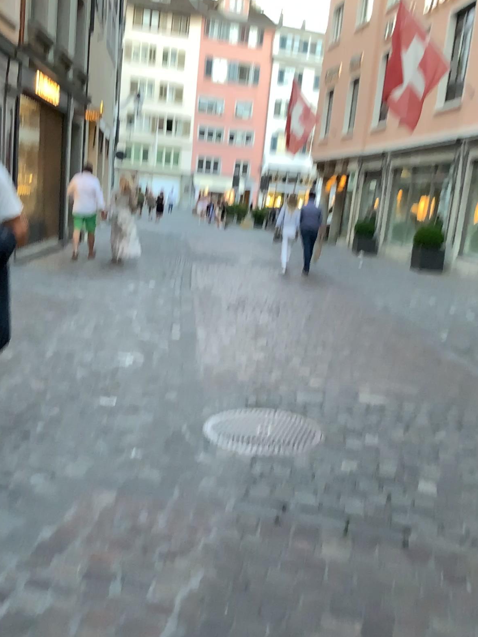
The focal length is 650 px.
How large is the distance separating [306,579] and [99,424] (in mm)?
1607

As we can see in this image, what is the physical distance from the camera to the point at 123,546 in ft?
7.92

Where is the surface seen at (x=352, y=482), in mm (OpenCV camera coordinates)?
(519, 754, 2974)

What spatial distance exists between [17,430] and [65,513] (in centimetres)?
80

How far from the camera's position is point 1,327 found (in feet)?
8.82

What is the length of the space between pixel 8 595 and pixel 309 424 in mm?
1909

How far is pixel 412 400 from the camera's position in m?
4.18

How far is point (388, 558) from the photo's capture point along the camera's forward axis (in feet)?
8.19

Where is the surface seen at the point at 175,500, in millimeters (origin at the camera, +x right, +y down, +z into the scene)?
(-277, 796, 2818)

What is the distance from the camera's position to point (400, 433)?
3577 millimetres

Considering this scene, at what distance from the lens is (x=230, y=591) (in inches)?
87.3

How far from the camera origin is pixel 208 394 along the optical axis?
13.5 feet

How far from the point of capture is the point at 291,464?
3136 mm

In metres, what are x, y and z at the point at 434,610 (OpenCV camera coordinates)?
(0.67, 1.00, 2.22)

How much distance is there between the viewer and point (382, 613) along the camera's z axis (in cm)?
218
